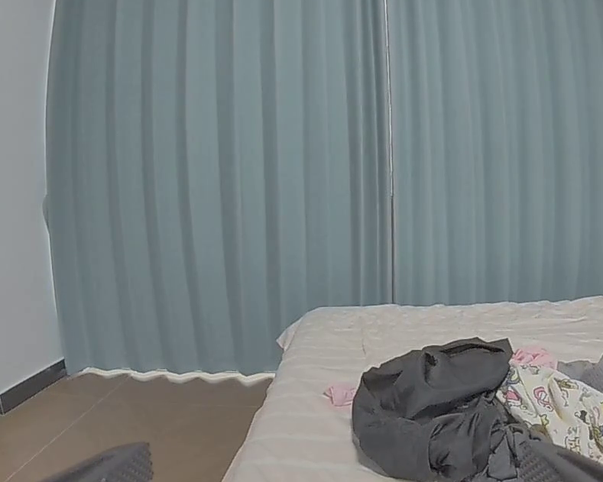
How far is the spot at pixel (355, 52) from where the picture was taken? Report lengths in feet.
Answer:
~5.4 feet
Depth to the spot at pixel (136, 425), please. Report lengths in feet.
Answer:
~4.7 feet
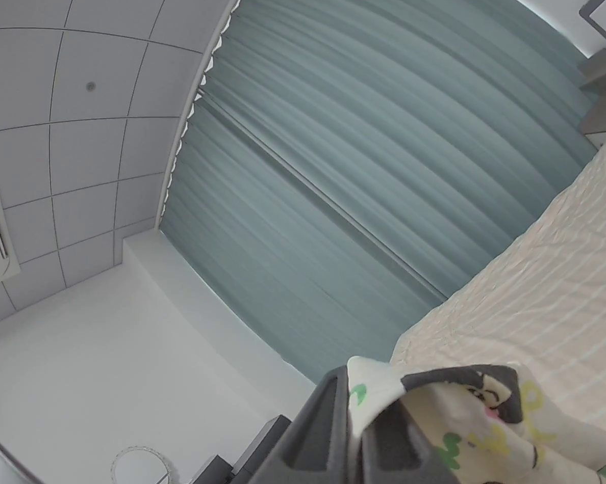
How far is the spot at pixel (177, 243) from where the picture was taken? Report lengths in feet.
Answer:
~9.5 feet
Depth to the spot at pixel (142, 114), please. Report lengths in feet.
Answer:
~6.1 feet
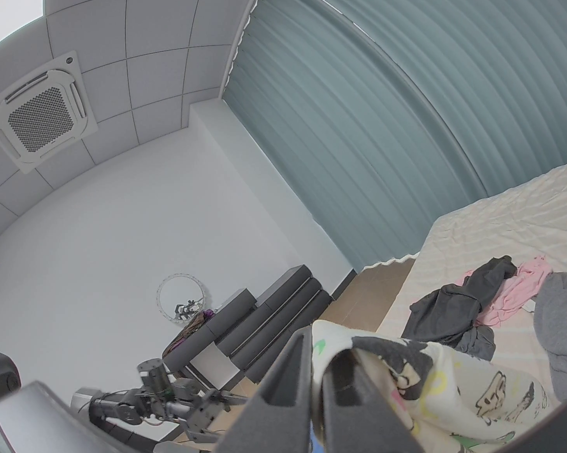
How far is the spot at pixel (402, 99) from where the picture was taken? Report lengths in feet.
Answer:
~3.5 feet
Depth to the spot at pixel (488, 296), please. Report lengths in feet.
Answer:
~1.1 feet
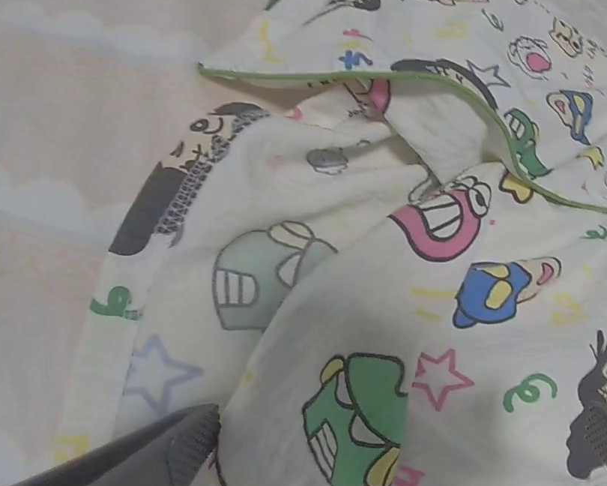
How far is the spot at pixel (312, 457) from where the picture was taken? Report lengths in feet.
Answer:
~0.3 feet
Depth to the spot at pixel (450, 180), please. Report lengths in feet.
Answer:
~0.5 feet
